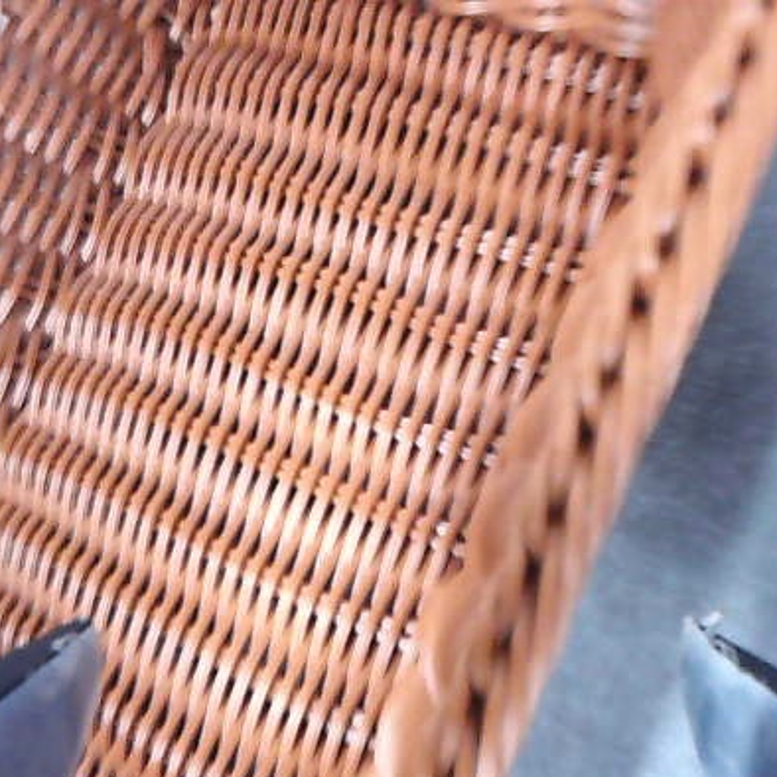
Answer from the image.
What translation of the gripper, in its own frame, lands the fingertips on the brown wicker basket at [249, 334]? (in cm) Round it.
left: 4 cm; up: 3 cm; forward: 10 cm
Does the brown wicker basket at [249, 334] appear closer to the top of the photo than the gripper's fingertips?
yes
